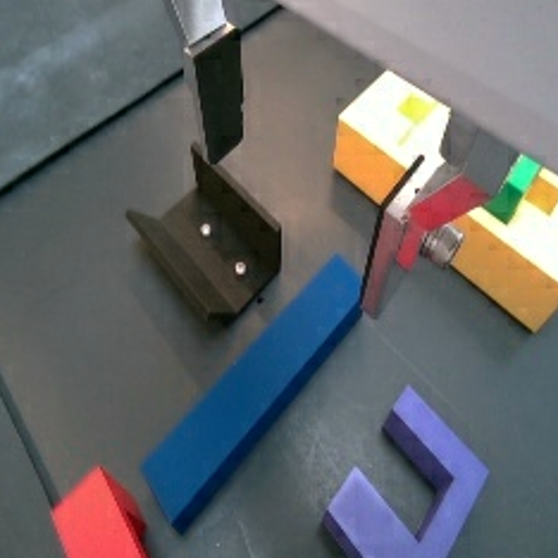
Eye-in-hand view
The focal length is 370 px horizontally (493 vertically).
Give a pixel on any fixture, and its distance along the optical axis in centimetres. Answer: <215, 249>, 36 cm
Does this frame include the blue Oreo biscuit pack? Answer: Nope.
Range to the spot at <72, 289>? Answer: 35 cm.
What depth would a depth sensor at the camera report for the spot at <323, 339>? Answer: 29 cm.
